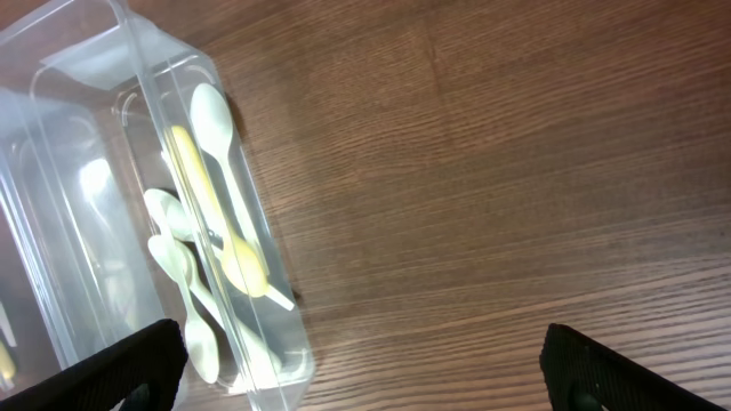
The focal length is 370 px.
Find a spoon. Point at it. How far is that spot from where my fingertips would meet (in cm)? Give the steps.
Where the fingertips would meet: at (361, 340), depth ~ 9.5 cm
Spoon: at (201, 346), depth ~ 32.0 cm
Forward = object depth - fingertip depth = 32.0 - 9.5 = 22.5 cm
Right of the fingertips ~ -13.9 cm
Down from the fingertips ~ 8.9 cm
Total distance = sqrt(forward**2 + right**2 + down**2) = sqrt(22.5**2 + (-13.9)**2 + 8.9**2) = 27.9 cm
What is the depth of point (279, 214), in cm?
30.6
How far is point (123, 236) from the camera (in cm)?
34.3
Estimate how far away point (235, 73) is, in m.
0.30
